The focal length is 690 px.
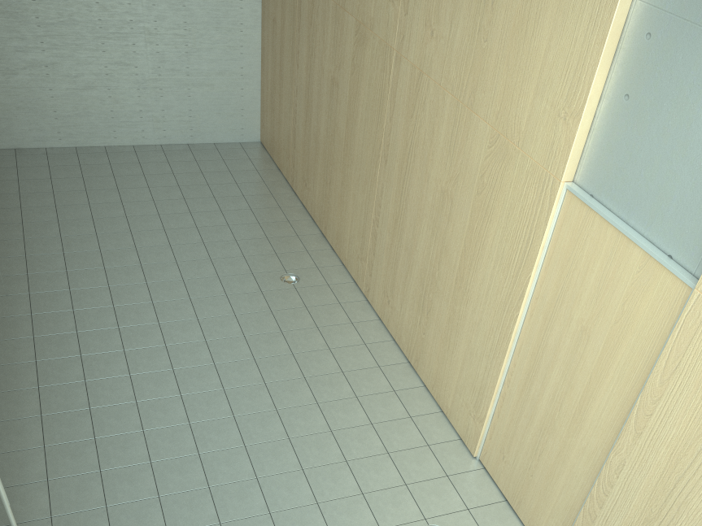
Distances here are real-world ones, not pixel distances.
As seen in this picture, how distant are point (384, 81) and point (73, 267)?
315 cm

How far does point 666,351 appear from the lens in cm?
315

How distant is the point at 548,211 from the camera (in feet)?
13.0

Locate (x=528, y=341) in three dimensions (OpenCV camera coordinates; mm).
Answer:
(1076, 468, 4219)

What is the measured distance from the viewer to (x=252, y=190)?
8.31 m

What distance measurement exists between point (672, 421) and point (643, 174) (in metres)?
1.15

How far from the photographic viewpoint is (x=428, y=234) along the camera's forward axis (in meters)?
5.33

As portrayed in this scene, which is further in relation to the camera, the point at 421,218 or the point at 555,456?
the point at 421,218

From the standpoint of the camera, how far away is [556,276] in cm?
395

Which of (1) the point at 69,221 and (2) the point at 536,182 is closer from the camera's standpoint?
(2) the point at 536,182

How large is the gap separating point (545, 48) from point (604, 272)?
1.20 metres

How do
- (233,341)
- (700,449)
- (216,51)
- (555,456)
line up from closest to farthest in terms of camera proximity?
(700,449)
(555,456)
(233,341)
(216,51)

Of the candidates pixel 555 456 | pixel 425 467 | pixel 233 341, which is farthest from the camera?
pixel 233 341

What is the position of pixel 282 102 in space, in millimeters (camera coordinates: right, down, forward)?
(-753, -1686, 8481)

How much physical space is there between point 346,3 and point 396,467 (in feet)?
12.8

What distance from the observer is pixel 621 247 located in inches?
137

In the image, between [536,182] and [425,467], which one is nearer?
[536,182]

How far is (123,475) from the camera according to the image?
14.3 ft

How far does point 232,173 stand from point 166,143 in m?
1.08

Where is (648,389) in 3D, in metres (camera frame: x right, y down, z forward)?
(1.42, 0.58, 3.25)

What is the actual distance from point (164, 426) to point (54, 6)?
5.21 m

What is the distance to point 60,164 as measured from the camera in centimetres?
835

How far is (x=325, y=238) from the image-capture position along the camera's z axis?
7.52 m
